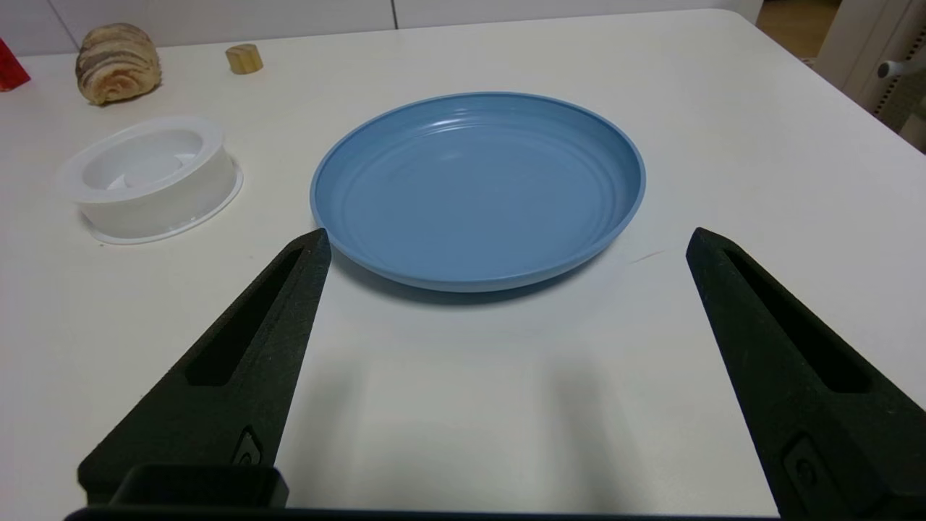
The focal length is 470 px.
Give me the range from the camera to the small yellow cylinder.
around 0.485 m
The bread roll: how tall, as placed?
around 0.044 m
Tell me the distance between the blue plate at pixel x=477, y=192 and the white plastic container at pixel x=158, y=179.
around 0.223 m
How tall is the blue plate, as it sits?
around 0.024 m
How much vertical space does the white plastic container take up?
around 0.035 m
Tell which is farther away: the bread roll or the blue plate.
the bread roll
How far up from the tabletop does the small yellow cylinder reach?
around 0.022 m
